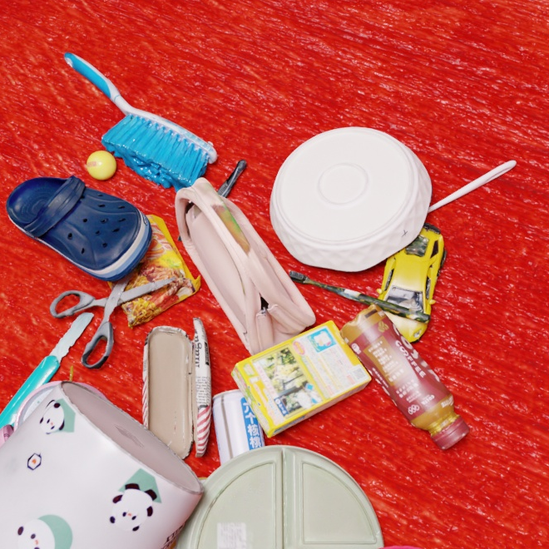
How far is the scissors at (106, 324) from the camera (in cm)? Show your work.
Edges: (167, 278), (90, 368)
True size across the line of sight ≈ 14.6 cm
Size in pixels = √((167 - 90)² + (368 - 278)²) = 118 px
Focal length ≈ 760 px
Depth = focal length × true size / size in pixels = 760 × 14.6 / 118 = 94.0 cm
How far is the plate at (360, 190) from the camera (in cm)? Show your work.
Edges: (270, 199), (431, 199)
True size across the line of sight ≈ 20.2 cm
Size in pixels = 431 - 270 = 161 px
Depth = focal length × true size / size in pixels = 760 × 20.2 / 161 = 95.4 cm
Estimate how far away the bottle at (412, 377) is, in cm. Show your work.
Edges: (356, 317), (458, 441)
True size across the line of sight ≈ 18.2 cm
Size in pixels = √((458 - 356)² + (441 - 317)²) = 161 px
Depth = focal length × true size / size in pixels = 760 × 18.2 / 161 = 85.9 cm
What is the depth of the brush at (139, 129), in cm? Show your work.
Edges: (64, 57), (216, 157)
True size across the line of sight ≈ 25.6 cm
Size in pixels = √((216 - 64)² + (157 - 57)²) = 182 px
Depth = focal length × true size / size in pixels = 760 × 25.6 / 182 = 106.9 cm
